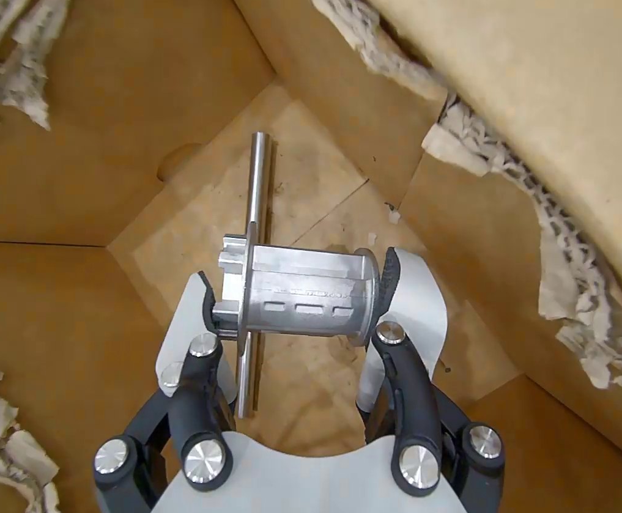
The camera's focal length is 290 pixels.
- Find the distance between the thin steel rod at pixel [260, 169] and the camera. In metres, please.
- 0.226 m
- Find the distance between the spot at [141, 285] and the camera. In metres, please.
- 0.264 m
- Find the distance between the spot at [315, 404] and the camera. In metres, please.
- 0.232 m
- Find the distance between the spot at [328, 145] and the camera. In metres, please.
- 0.229 m
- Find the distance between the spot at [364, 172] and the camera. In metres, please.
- 0.220 m
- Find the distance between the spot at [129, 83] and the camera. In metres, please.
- 0.164 m
